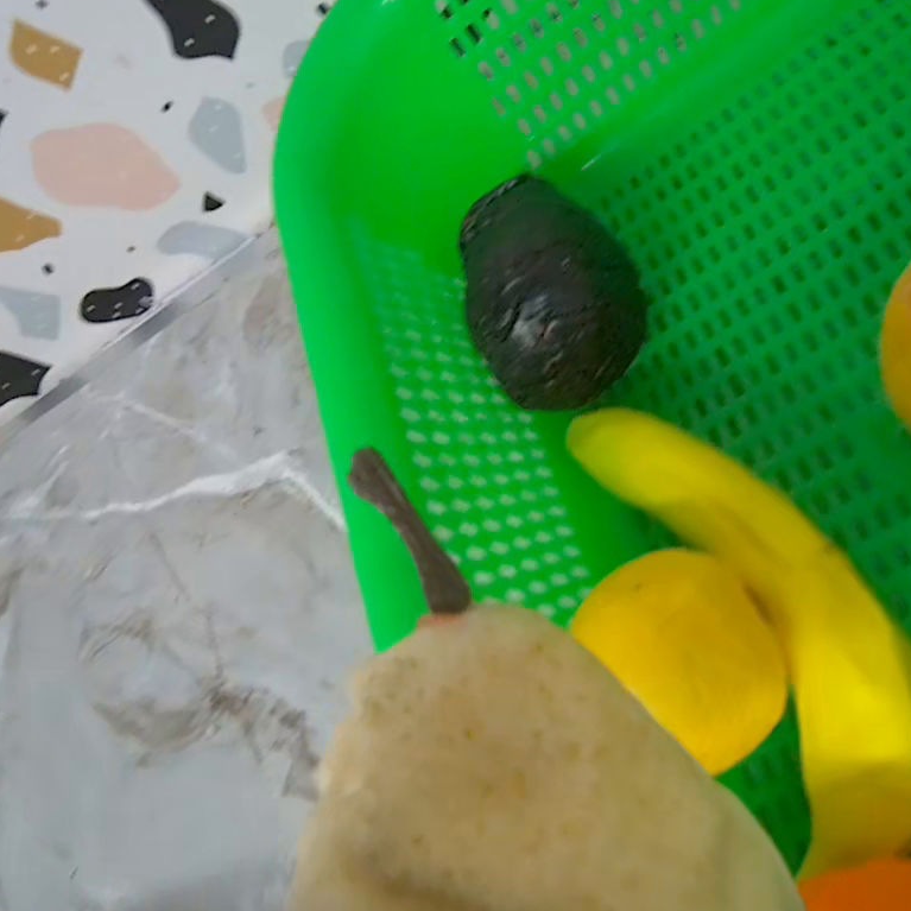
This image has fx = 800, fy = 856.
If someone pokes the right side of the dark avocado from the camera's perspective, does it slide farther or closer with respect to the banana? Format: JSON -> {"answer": "farther"}
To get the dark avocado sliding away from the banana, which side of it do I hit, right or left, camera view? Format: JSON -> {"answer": "right"}
